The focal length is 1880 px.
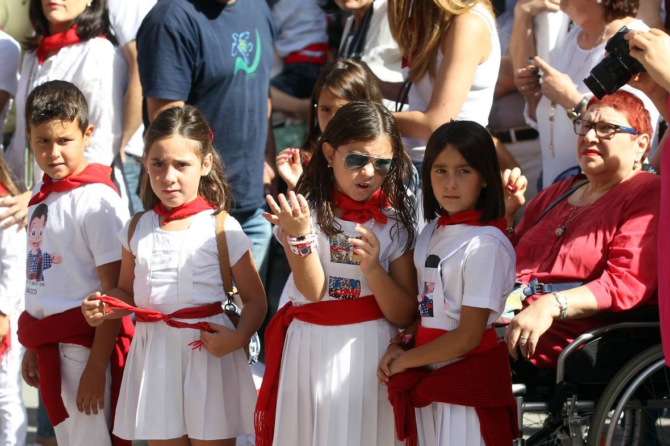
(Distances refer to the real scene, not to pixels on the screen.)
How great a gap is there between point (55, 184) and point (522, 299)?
5.61ft

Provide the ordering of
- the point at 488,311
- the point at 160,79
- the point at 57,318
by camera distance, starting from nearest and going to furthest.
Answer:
1. the point at 488,311
2. the point at 57,318
3. the point at 160,79

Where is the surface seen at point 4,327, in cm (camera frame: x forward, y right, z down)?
(832, -147, 46)

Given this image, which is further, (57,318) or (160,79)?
(160,79)

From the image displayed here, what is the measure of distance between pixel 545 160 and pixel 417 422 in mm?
2834

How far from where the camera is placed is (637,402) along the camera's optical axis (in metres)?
6.46

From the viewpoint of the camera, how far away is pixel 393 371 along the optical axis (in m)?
5.54

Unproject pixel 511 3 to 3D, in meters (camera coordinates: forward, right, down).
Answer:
(11.80, 1.11, -1.38)

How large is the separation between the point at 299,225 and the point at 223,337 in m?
0.70

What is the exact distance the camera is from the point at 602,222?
6.62m

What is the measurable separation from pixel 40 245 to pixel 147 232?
59 cm

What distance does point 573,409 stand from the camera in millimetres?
6349

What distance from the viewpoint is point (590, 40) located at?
7779 mm

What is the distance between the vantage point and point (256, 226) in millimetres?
8807

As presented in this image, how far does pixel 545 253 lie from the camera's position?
6885 millimetres

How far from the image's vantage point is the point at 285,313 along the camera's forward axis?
5.98m

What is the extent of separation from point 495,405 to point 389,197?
0.83m

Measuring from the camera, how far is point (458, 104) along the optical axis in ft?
21.9

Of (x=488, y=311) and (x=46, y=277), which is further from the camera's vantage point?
(x=46, y=277)

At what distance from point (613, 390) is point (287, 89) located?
5322mm

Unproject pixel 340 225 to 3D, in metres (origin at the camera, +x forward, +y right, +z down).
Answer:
(5.81, 0.02, 0.01)

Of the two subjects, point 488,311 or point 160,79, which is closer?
point 488,311

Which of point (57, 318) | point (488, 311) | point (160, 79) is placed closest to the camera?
point (488, 311)
